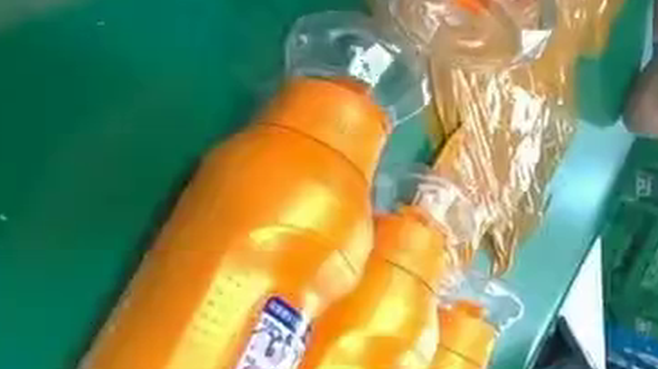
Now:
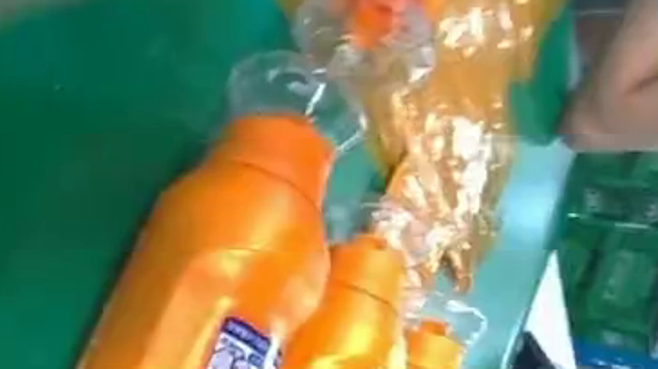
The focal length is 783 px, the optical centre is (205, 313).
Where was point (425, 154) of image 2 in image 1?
[480, 126]
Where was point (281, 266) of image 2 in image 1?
[323, 242]
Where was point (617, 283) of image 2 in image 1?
[657, 271]
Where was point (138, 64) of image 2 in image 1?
[189, 8]
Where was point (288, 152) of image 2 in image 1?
[342, 121]
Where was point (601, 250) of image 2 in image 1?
[645, 236]
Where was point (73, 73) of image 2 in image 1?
[119, 13]
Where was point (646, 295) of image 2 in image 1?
out of view
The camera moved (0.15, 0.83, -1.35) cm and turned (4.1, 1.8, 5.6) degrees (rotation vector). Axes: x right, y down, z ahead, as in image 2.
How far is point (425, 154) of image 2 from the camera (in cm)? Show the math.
Match in image 1: (480, 126)
Lens distortion: small
With the camera's turn undone = (480, 126) rotated by (-4.1, -1.8, -5.6) degrees = (432, 162)
Parallax in y = 162 - 154 = 8 px, too small to triangulate
Depth ~ 53.0 cm
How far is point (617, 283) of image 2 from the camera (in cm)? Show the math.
Match in image 1: (657, 271)
Lens distortion: small
With the camera's turn undone = (657, 271) rotated by (-4.1, -1.8, -5.6) degrees = (620, 285)
Parallax in x = 620 - 617 = 3 px, too small to triangulate
Depth ~ 248.2 cm
